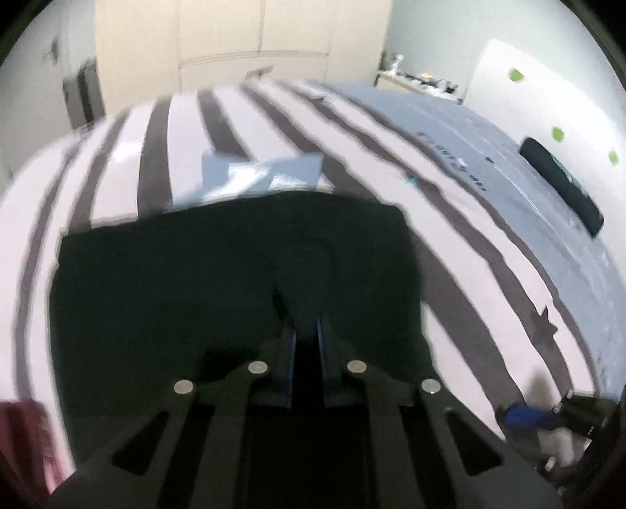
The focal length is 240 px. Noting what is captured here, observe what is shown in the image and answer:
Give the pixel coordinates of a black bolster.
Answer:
[560, 180]

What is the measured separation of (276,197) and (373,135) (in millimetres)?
277

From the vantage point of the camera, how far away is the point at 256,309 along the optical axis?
144 mm

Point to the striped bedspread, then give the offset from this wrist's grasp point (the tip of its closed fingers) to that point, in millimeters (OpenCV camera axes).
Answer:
(243, 129), offset (-101, -237, 201)

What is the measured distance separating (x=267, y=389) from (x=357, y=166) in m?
0.292

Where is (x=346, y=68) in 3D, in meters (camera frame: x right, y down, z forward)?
(0.230, -1.139, 1.106)

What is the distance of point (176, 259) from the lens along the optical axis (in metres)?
0.157

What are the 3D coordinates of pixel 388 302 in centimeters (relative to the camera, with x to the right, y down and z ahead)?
(5.5, 3.0, 15.6)

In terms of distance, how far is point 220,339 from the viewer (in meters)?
0.131

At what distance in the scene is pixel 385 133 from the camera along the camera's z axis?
0.389 m

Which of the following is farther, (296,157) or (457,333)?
(296,157)

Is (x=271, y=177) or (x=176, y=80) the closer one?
(x=271, y=177)

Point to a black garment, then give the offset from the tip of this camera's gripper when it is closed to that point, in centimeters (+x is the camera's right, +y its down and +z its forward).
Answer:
(219, 290), offset (-5.7, -1.4, 1.8)

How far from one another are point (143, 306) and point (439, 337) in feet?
0.730

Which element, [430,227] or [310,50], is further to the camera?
[310,50]

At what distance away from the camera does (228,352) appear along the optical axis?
12.6 centimetres

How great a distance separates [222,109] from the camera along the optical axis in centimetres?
38.5

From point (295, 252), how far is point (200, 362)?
0.096 meters

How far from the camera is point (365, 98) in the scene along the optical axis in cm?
53.0

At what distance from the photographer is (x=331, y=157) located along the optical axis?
0.302 metres
